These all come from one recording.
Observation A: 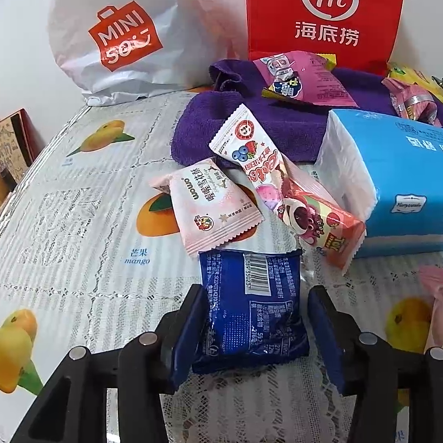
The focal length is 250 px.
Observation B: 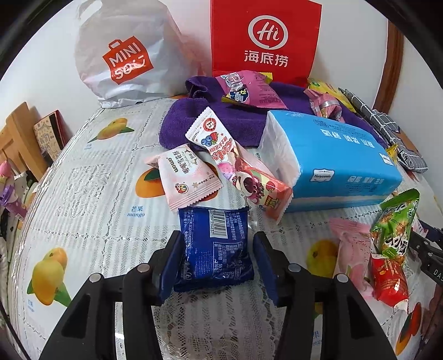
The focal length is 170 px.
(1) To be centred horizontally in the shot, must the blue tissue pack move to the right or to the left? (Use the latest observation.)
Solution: left
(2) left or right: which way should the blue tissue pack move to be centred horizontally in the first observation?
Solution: left
